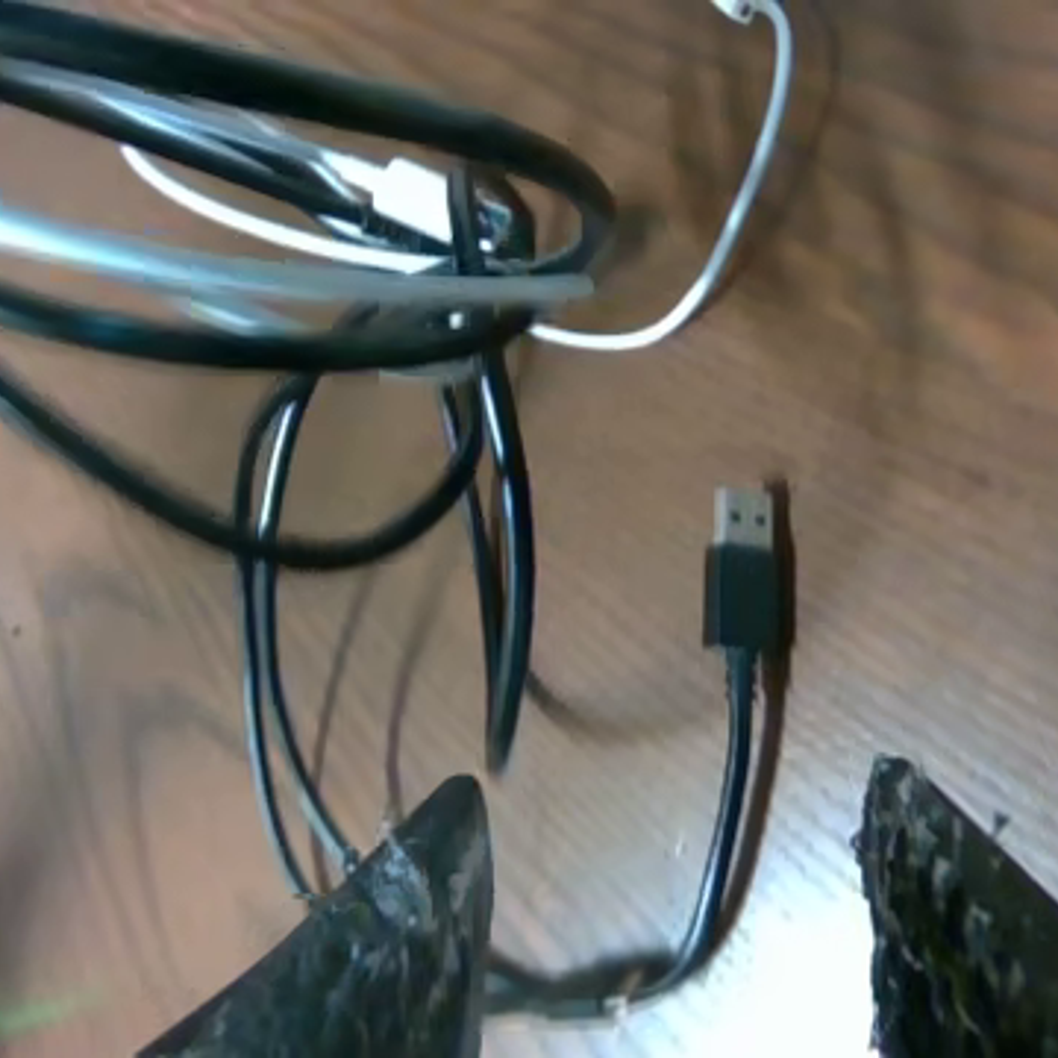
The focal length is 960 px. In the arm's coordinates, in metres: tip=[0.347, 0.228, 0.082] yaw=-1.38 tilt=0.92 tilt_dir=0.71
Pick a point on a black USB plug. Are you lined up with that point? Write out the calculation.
Black USB plug: pixel (742, 568)
Where the gripper would land if lowered vertically: (938, 866)
Gap right in the image ≈ -0.031 m
Gap up in the image ≈ 0.056 m
Image right, in the arm's axes = (cos(yaw), sin(yaw)) = (cos(-1.38), sin(-1.38)) = (0.190, -0.982)
Image up, in the arm's axes = (-sin(yaw), cos(yaw)) = (0.982, 0.190)
Move = gap right × image right + gap up × image up = -0.031 × (0.190, -0.982) + 0.056 × (0.982, 0.190) = (0.049, 0.041) m
Target = tip + move = (0.347, 0.228) + (0.049, 0.041) = (0.396, 0.269) m
Distance to move = √(0.049² + 0.041²) = 0.064 m
Lined up (within 0.02 m)? 0.064 ≥ 0.02, so no
